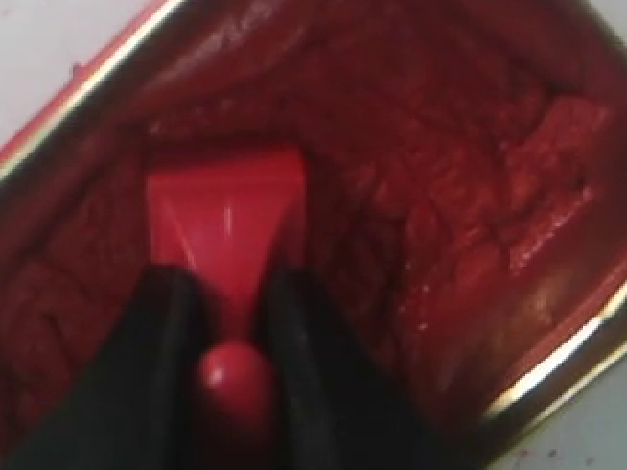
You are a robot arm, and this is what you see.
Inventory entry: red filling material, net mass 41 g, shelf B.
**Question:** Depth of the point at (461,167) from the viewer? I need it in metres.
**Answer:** 0.145

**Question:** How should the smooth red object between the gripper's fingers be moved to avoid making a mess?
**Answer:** Keep a steady grip and lift it slowly so that none of the red material is flicked over the edge.

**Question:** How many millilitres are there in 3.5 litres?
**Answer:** 3500 millilitres

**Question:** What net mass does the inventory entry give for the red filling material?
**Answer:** The entry gives a net mass of 41 g.

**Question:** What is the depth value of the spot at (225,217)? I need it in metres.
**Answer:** 0.114

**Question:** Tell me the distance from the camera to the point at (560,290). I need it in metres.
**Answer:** 0.151

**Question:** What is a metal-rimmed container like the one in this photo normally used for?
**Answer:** It is normally used to hold material and keep it from spilling out.

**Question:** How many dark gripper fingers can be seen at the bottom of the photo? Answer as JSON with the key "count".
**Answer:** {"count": 2}

